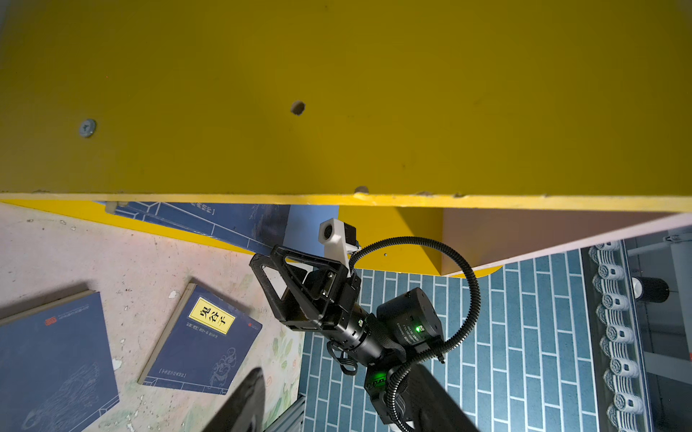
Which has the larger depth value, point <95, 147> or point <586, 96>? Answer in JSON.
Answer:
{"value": "point <95, 147>"}
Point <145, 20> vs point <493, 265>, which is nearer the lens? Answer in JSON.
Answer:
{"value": "point <145, 20>"}
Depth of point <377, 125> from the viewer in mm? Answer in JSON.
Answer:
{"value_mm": 94}
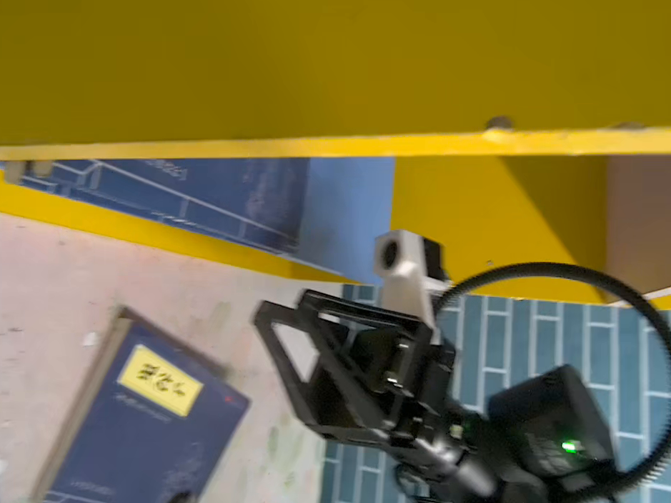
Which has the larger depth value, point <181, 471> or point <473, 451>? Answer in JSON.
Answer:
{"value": "point <181, 471>"}
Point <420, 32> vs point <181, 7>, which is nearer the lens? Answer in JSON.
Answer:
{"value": "point <420, 32>"}
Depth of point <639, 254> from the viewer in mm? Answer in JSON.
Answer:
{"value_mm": 379}
